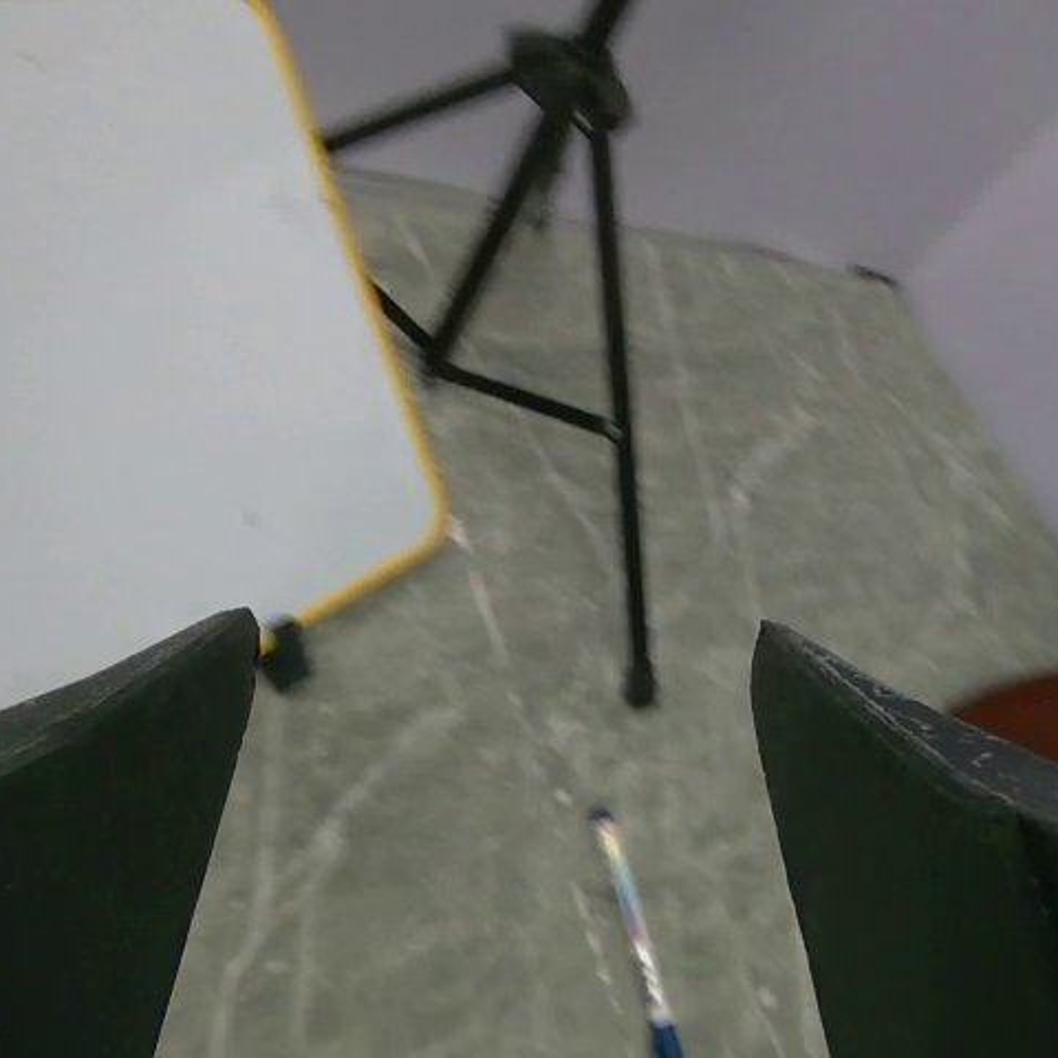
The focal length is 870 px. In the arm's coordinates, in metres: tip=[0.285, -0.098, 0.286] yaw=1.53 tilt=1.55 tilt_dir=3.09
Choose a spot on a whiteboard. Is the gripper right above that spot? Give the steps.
Whiteboard: pixel (126, 417)
Going straight down, the gripper lands at: (250, 954)
Gap right in the picture ≈ -0.101 m
Gap up in the picture ≈ 0.171 m
Picture right, in the arm's axes = (cos(yaw), sin(yaw)) = (cos(1.53), sin(1.53)) = (0.041, 0.999)
Picture up, in the arm's axes = (-sin(yaw), cos(yaw)) = (-0.999, 0.041)
Move = gap right × picture right + gap up × picture up = -0.101 × (0.041, 0.999) + 0.171 × (-0.999, 0.041) = (-0.175, -0.094) m
Target = tip + move = (0.285, -0.098) + (-0.175, -0.094) = (0.110, -0.192) m
Distance to move = √((-0.175)² + (-0.094)²) = 0.199 m
Lined up (within 0.02 m)? 0.199 ≥ 0.02, so no
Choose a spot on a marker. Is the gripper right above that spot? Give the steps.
Marker: pixel (655, 1003)
Going straight down, the gripper lands at: (250, 954)
Gap right in the picture ≈ 0.188 m
Gap up in the picture ≈ -0.002 m
Picture right, in the arm's axes = (cos(yaw), sin(yaw)) = (cos(1.53), sin(1.53)) = (0.041, 0.999)
Picture up, in the arm's axes = (-sin(yaw), cos(yaw)) = (-0.999, 0.041)
Move = gap right × picture right + gap up × picture up = 0.188 × (0.041, 0.999) + (-0.002) × (-0.999, 0.041) = (0.010, 0.188) m
Target = tip + move = (0.285, -0.098) + (0.010, 0.188) = (0.295, 0.090) m
Distance to move = √(0.010² + 0.188²) = 0.188 m
Lined up (within 0.02 m)? 0.188 ≥ 0.02, so no
